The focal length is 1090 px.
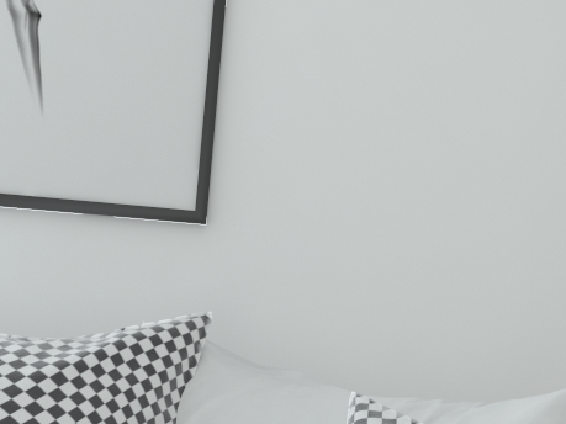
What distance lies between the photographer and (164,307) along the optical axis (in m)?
1.76

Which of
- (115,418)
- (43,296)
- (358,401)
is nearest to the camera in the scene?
(358,401)

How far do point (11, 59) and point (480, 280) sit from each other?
2.71 feet

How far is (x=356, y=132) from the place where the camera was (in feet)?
5.91

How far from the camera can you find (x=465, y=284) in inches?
70.5

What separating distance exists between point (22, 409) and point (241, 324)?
577mm

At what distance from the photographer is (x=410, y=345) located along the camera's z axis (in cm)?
178

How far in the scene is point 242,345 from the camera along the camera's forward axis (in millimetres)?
1760

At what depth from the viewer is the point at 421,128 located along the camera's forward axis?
71.2 inches

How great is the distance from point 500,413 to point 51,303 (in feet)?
2.67

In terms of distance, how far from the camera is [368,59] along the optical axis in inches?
71.3

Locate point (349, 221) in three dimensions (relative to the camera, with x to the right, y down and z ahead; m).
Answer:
(0.11, 0.02, 1.79)

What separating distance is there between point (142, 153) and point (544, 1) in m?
0.72

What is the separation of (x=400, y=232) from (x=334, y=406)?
1.75 feet

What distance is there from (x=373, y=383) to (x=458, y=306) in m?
0.19

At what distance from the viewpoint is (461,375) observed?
1780 mm

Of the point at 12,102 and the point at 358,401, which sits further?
the point at 12,102

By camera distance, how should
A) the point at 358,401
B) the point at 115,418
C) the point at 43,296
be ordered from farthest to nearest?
the point at 43,296
the point at 115,418
the point at 358,401

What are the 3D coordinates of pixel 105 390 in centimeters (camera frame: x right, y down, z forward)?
(-20, 20, 128)

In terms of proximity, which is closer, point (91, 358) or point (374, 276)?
point (91, 358)

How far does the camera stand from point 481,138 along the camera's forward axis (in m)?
1.81

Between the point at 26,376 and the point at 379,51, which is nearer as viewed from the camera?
the point at 26,376

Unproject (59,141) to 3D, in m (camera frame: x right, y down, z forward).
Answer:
(-0.35, -0.11, 1.76)
